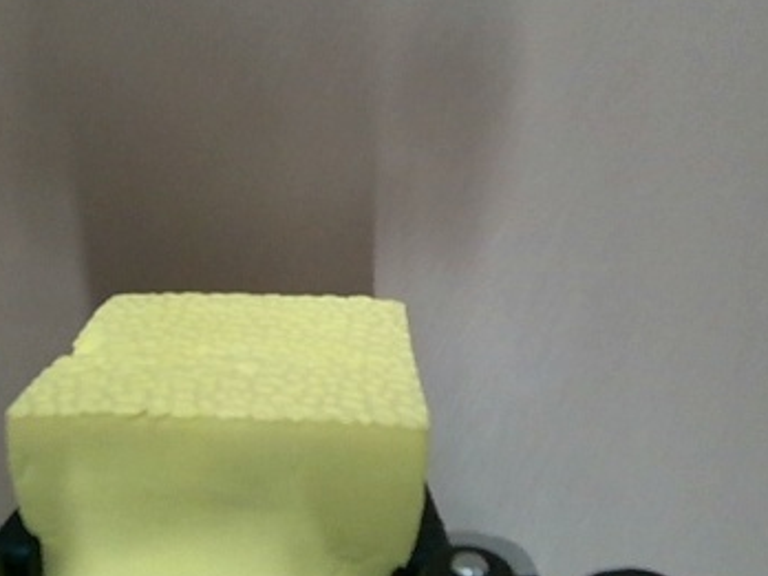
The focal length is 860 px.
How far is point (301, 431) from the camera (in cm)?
11.2
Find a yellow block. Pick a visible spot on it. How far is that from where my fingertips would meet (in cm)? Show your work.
Where the fingertips would meet: at (240, 516), depth: about 16.4 cm
Yellow block: at (221, 453), depth: about 11.3 cm
Forward = object depth - fingertip depth = 11.3 - 16.4 = -5.1 cm
Right of the fingertips: about 0.1 cm
Down from the fingertips: about -2.8 cm
Straight-line distance = sqrt(forward^2 + right^2 + down^2) = sqrt((-5.1)^2 + 0.1^2 + (-2.8)^2) = 5.8 cm
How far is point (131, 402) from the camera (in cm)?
11.8
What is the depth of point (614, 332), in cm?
19.9
